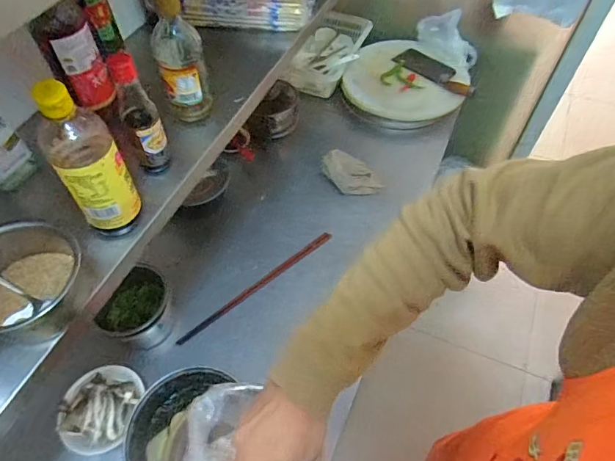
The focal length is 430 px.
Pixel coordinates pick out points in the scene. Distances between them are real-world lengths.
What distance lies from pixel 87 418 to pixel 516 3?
1435 millimetres

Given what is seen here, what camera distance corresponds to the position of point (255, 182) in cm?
110.5

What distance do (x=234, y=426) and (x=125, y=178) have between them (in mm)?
322

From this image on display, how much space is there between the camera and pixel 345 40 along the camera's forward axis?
1431 mm

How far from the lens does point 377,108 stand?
1.25m

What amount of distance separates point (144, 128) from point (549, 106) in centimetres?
149.9

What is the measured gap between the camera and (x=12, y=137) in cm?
56.8

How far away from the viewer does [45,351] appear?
49.3 cm

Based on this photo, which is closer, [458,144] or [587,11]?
[587,11]

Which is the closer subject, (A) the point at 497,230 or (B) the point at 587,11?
(A) the point at 497,230

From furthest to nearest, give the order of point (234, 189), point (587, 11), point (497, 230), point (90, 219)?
point (587, 11) → point (234, 189) → point (90, 219) → point (497, 230)

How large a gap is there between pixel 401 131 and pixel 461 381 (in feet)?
3.29

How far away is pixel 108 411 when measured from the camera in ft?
2.45

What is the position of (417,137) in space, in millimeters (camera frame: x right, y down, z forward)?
(317, -268, 1243)

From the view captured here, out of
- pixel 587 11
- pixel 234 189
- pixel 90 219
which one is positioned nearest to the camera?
pixel 90 219

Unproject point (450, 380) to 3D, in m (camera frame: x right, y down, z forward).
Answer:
(0.547, 0.573, 1.641)

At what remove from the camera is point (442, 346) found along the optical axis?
5.482 feet

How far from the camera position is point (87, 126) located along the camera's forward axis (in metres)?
0.47

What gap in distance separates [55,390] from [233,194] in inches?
21.86

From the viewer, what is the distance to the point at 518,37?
4.246ft

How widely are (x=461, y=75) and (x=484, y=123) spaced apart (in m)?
0.29

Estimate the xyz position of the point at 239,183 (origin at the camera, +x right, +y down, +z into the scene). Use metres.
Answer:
(-0.172, -0.120, 1.087)

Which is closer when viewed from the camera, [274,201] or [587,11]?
[274,201]
